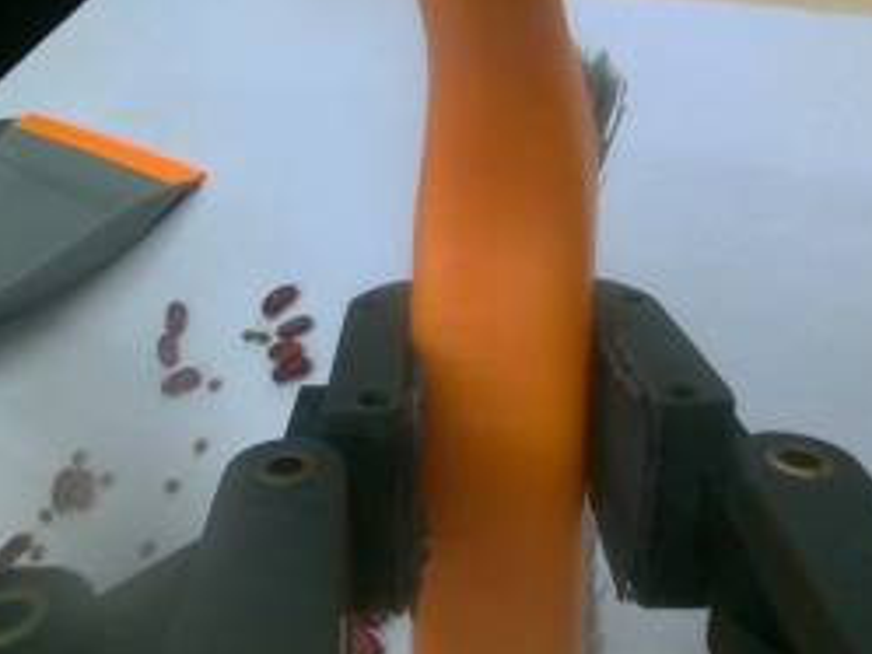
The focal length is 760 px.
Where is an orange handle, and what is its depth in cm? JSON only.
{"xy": [506, 190], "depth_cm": 8.5}
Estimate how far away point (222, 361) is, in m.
0.30
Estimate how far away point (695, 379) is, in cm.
7.9
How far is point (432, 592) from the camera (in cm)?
9.2
